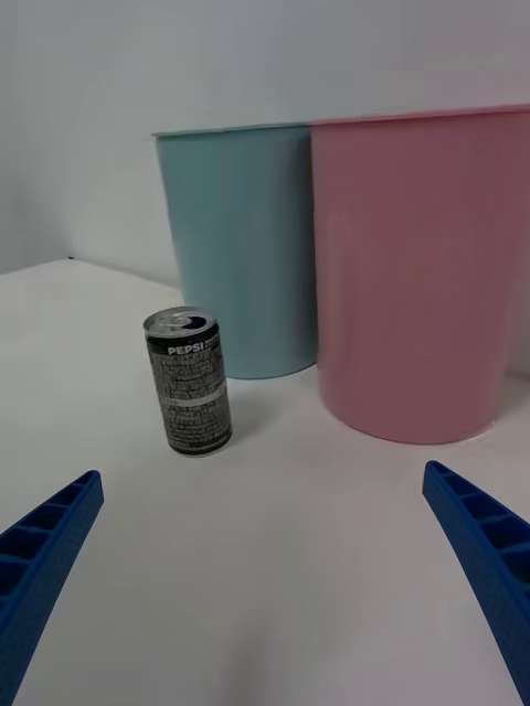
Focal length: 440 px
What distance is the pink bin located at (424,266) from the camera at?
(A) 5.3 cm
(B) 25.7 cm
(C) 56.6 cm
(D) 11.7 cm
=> B
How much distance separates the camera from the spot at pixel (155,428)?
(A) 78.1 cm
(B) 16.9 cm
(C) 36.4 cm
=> C
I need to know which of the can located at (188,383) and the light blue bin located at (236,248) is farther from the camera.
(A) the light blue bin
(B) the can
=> A
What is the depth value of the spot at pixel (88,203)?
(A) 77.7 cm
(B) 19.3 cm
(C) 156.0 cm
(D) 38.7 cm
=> A
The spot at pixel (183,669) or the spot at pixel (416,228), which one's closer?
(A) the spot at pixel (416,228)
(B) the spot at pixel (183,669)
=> B
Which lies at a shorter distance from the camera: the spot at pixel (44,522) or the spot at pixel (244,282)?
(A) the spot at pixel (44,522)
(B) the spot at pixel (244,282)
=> A
